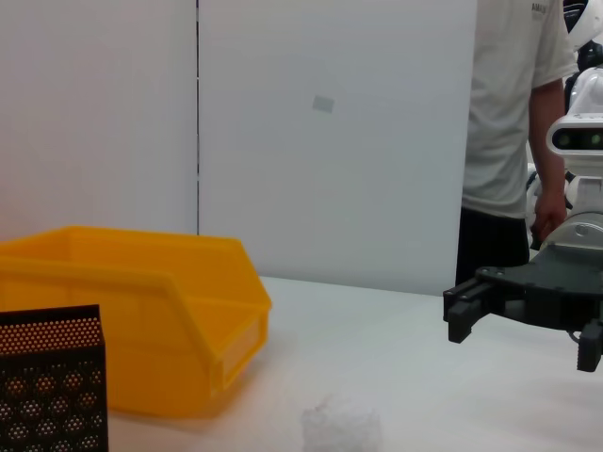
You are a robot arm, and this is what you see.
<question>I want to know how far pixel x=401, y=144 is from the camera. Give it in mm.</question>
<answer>That's 824 mm.</answer>
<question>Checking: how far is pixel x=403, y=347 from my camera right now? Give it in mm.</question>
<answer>I'd estimate 607 mm.</answer>
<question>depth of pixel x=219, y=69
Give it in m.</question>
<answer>The depth is 0.875 m.</answer>
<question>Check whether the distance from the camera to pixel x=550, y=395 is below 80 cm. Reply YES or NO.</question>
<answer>YES</answer>
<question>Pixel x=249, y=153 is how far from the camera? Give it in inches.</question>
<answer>Estimated at 34.7 in.</answer>
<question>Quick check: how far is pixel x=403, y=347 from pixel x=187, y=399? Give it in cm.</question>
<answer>About 26.4 cm.</answer>
